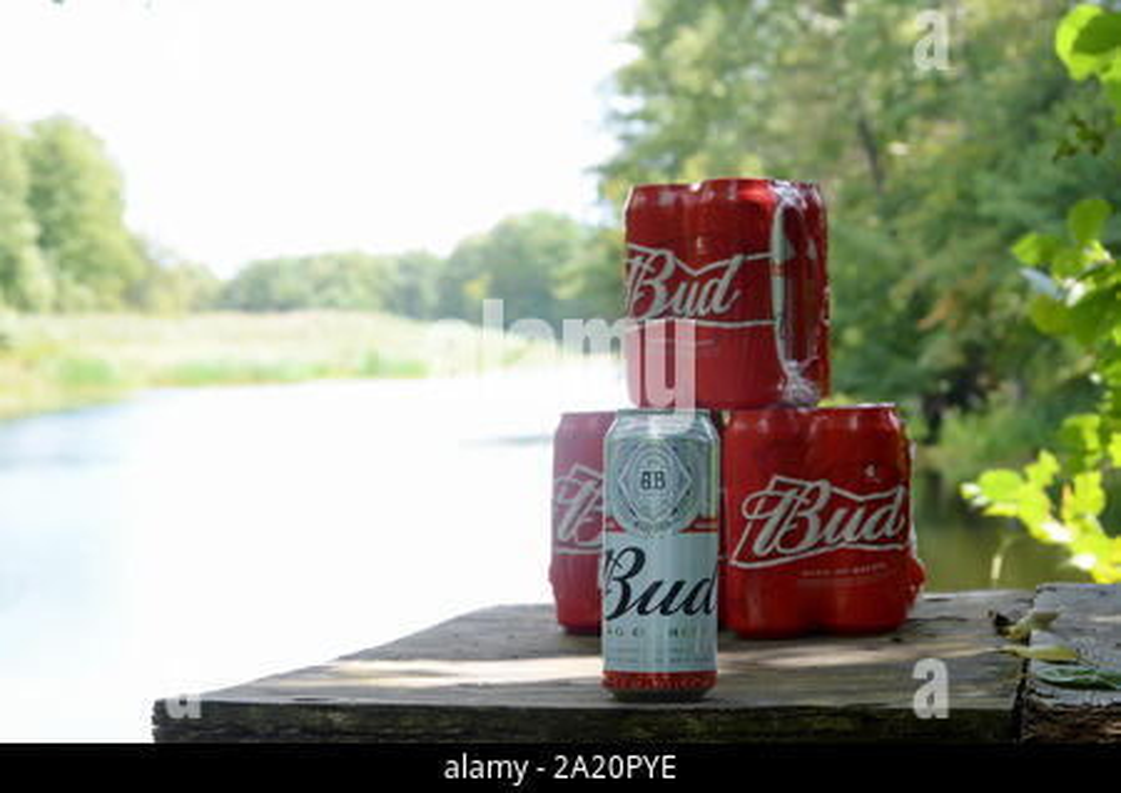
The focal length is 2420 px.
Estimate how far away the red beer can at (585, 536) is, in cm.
185.2
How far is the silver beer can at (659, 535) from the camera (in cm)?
153.4
